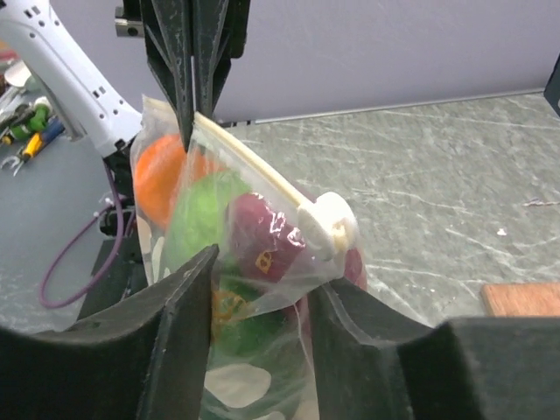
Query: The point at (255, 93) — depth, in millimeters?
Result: Roughly 782 millimeters
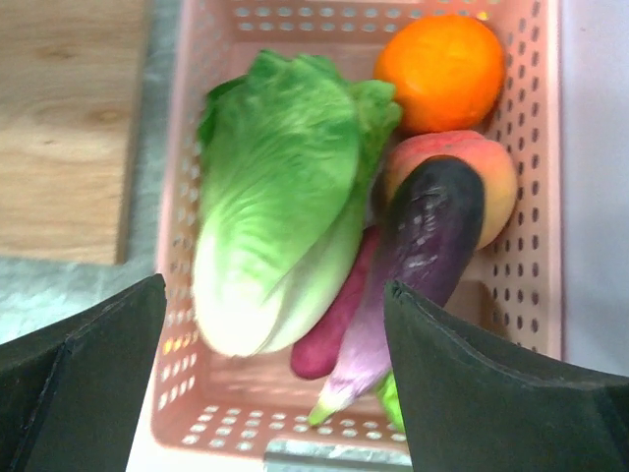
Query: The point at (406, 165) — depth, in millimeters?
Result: Roughly 253 millimeters
